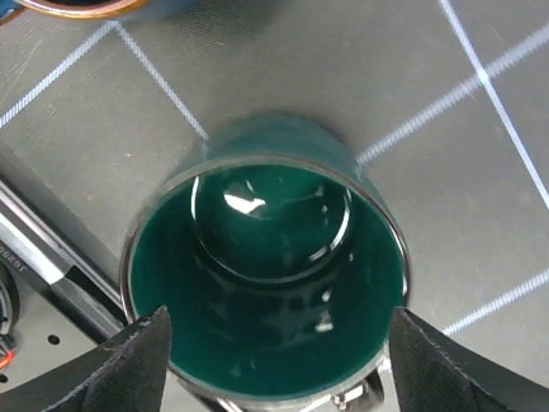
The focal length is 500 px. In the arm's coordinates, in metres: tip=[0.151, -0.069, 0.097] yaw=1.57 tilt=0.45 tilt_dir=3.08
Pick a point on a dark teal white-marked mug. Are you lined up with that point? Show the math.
Dark teal white-marked mug: at (269, 247)
Where the gripper would land: (273, 223)
Offset right in the picture ≈ -0.002 m
Offset up in the picture ≈ -0.011 m
Picture right, in the arm's axes = (cos(yaw), sin(yaw)) = (cos(1.57), sin(1.57)) = (0.001, 1.000)
Picture up, in the arm's axes = (-sin(yaw), cos(yaw)) = (-1.000, 0.001)
Move = offset right × picture right + offset up × picture up = -0.002 × (0.001, 1.000) + (-0.011) × (-1.000, 0.001) = (0.011, -0.002) m
Target = tip + move = (0.151, -0.069) + (0.011, -0.002) = (0.162, -0.071) m
Length of the move = √(0.011² + (-0.002)²) = 0.011 m
Lined up (within 0.02 m)? 0.011 < 0.02, so yes
